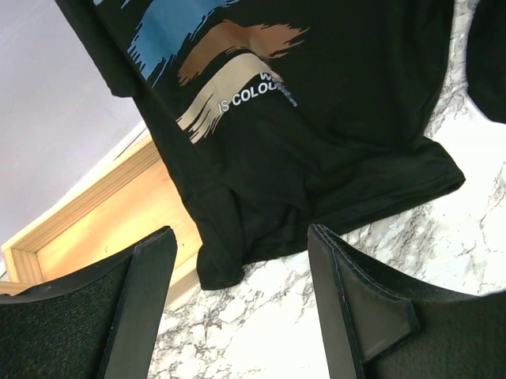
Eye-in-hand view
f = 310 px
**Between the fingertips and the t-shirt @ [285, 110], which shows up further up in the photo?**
the t-shirt @ [285, 110]

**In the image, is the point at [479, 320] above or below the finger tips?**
below

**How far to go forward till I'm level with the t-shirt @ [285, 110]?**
23.0 cm

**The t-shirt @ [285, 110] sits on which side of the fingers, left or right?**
right

